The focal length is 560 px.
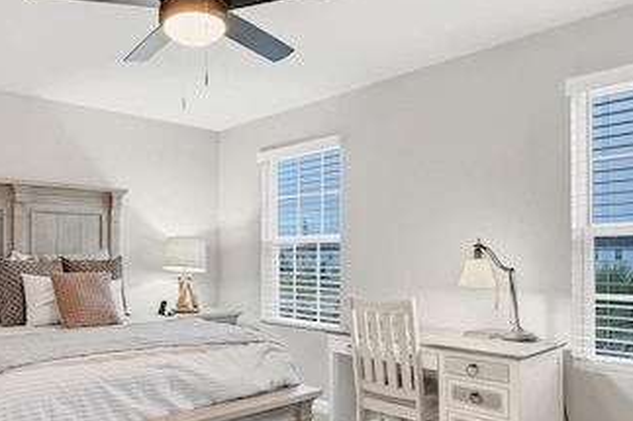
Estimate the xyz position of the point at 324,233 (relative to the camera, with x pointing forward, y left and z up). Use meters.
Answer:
(4.55, -0.04, -0.20)

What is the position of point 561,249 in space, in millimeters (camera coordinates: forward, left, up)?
(3222, -1289, -225)

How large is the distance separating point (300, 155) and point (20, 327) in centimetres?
257

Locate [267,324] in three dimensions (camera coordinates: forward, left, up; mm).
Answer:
(4825, 448, -1001)

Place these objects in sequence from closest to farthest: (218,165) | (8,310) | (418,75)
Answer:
1. (8,310)
2. (418,75)
3. (218,165)

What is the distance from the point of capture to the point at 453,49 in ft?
11.8

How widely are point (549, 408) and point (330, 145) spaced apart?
7.72 feet

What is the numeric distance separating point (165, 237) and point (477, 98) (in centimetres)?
280

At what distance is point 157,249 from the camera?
4.82 meters

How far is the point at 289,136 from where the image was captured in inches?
187

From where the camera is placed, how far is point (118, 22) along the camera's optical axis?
2.94 metres

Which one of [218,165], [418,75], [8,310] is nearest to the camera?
[8,310]

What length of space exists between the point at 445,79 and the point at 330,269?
64.9 inches

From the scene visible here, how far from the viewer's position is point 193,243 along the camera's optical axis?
15.1 ft

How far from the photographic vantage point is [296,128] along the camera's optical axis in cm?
470

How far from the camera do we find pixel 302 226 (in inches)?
185

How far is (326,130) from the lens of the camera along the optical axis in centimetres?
449

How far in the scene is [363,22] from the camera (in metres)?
3.12

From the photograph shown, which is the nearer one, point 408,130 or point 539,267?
point 539,267

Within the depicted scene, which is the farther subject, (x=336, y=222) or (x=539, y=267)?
(x=336, y=222)

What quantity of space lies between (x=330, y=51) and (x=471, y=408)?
2174 millimetres

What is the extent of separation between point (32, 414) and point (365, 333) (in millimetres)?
1907
